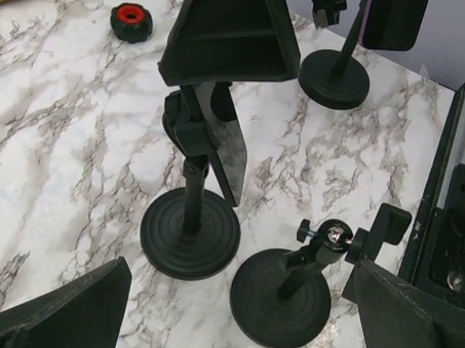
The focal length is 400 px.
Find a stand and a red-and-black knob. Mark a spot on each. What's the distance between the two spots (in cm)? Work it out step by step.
Stand: at (334, 79), depth ~ 60.1 cm
Red-and-black knob: at (130, 21), depth ~ 56.0 cm
Difference in the image plane ~ 30.1 cm
Depth difference = 60.1 - 56.0 = 4.1 cm
Distance = sqrt(difference in the image plane**2 + depth difference**2) = sqrt(30.1**2 + 4.1**2) = 30.4 cm
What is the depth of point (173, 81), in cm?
22.0
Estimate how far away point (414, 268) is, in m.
0.50
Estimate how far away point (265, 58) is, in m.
0.19
